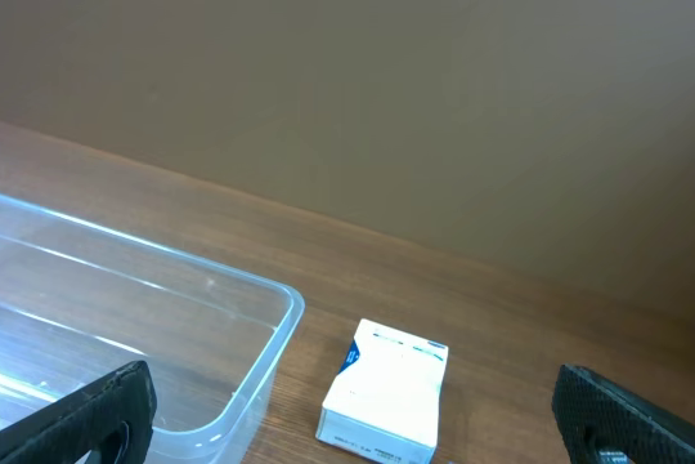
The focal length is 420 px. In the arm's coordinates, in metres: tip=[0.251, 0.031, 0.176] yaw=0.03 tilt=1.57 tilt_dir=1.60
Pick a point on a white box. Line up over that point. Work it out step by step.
White box: pixel (379, 414)
Going straight down, the gripper lands: below the image
Gap right in the image ≈ 0.045 m
Gap up in the image ≈ 0.131 m
Image right, in the arm's axes = (cos(yaw), sin(yaw)) = (cos(0.03), sin(0.03)) = (1.000, 0.030)
Image up, in the arm's axes = (-sin(yaw), cos(yaw)) = (-0.030, 1.000)
Move = gap right × image right + gap up × image up = 0.045 × (1.000, 0.030) + 0.131 × (-0.030, 1.000) = (0.041, 0.132) m
Target = tip + move = (0.251, 0.031) + (0.041, 0.132) = (0.292, 0.163) m
Distance to move = √(0.041² + 0.132²) = 0.138 m
Already lined up (within 0.02 m)? 0.138 ≥ 0.02, so no
